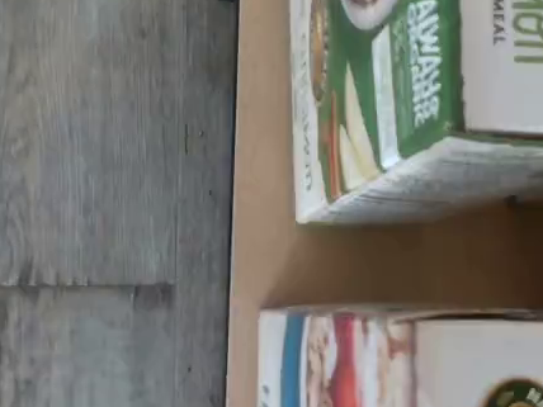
Q1. Can you estimate how far the point at (169, 251) is from the green box at (466, 43) in m? Number only.
A1. 0.295

Q2. So how far away from us is the green box at (466, 43) in this picture in m? Number only.
A2. 0.170

Q3. How much distance separates the camera from the point at (138, 194) in m? Number only.
A3. 0.442

Q4. Compare the point at (392, 274) with the point at (45, 237): which one is closer to the camera?
A4. point at (392, 274)

Q5. Give me the depth of the point at (52, 233). [m] Number only.
A5. 0.434

Q6. I want to know how far the point at (45, 237) is from the point at (528, 387). [m] Number only.
A6. 0.327

Q7. dist the point at (392, 274) to the point at (138, 194) in m? Number only.
A7. 0.159

Q8. How far from the point at (52, 233) is the point at (514, 326) in m? Number only.
A8. 0.321

